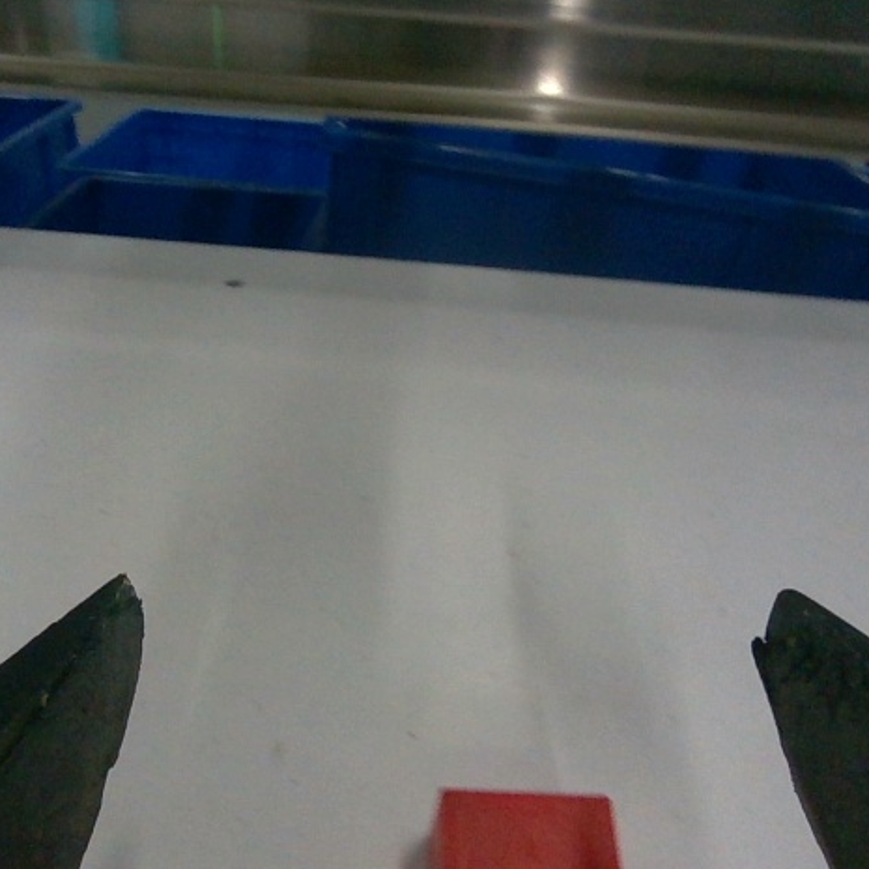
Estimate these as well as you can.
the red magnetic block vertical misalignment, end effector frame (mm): 61 down
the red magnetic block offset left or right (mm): 15 to the right
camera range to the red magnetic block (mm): 138
